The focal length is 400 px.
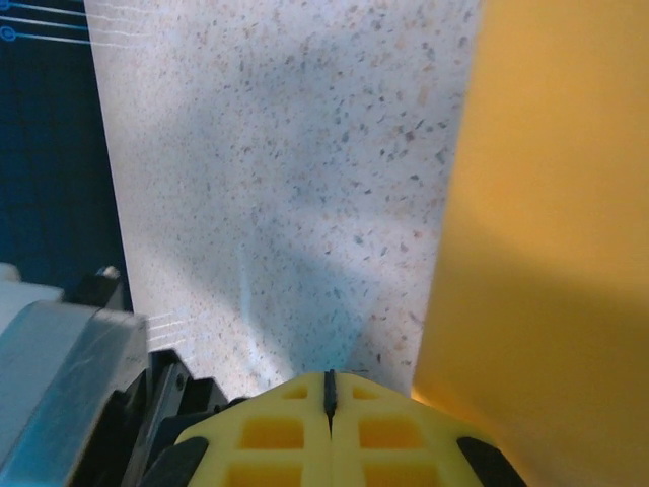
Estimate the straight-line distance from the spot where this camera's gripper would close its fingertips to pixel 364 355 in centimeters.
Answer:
5.6

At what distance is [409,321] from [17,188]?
61.7cm

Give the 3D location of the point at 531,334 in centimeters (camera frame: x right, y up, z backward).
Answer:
(4.6, -1.9, -8.8)

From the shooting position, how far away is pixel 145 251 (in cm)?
45.3

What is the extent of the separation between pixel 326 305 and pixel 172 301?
26.5 centimetres

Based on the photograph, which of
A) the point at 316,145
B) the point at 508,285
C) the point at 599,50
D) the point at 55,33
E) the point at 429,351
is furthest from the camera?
the point at 55,33

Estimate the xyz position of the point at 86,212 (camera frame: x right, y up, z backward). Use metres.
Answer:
(-0.352, 0.052, -0.580)

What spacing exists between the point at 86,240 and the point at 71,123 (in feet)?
0.55

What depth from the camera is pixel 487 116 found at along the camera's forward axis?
9.0 cm

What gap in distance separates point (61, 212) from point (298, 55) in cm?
55.7

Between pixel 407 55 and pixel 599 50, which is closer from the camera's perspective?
pixel 599 50

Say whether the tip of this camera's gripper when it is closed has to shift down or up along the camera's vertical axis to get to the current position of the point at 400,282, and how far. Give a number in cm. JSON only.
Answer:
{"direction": "up", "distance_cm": 2.4}

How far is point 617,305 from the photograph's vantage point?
0.240 ft

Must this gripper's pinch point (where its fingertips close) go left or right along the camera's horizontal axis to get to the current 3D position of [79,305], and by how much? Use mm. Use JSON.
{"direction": "left", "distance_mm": 53}

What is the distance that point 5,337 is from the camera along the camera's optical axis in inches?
2.85

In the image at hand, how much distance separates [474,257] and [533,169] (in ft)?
0.08

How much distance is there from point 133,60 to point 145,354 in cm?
34.0

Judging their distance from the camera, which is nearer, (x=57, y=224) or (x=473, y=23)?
(x=473, y=23)

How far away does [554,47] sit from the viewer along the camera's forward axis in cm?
7.6

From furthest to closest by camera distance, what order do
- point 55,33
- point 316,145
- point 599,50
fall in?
point 55,33
point 316,145
point 599,50

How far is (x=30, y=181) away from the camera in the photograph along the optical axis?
54.3 cm

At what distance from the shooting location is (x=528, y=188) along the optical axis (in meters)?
0.08

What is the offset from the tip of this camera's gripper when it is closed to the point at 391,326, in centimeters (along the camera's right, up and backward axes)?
(2.1, 0.8, -3.9)

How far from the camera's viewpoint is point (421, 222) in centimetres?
11.4

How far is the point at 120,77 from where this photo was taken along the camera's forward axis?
41.4 cm

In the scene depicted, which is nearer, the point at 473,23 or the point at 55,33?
the point at 473,23

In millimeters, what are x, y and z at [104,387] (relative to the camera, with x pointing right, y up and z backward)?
(-45, -28, -80)
